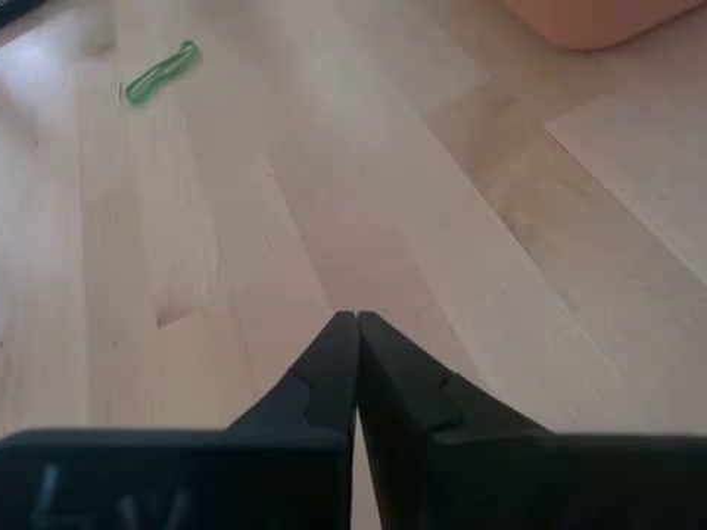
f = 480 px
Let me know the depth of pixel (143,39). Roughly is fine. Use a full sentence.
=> The distance between the lens and pixel (143,39) is 44 centimeters.
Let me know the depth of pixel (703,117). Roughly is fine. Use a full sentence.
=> The distance between the lens and pixel (703,117) is 24 centimeters.
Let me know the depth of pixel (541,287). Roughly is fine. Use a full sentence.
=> The distance between the lens and pixel (541,287) is 22 centimeters.
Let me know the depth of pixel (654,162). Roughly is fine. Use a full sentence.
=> The distance between the lens and pixel (654,162) is 23 centimeters.
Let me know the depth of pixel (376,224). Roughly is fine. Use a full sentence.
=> The distance between the lens and pixel (376,224) is 26 centimeters.
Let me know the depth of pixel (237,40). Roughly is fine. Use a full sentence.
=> The distance between the lens and pixel (237,40) is 39 centimeters.
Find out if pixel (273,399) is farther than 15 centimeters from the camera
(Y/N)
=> N
